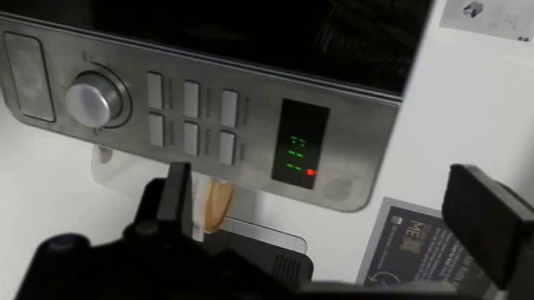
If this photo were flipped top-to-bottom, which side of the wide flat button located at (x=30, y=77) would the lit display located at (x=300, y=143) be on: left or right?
Right

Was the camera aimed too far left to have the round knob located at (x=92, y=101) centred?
No

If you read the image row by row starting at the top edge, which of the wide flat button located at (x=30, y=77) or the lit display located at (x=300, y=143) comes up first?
The wide flat button

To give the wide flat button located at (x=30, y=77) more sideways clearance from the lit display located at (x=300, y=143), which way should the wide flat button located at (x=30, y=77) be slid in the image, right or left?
Left

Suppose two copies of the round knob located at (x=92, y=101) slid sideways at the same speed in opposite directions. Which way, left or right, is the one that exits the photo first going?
Left

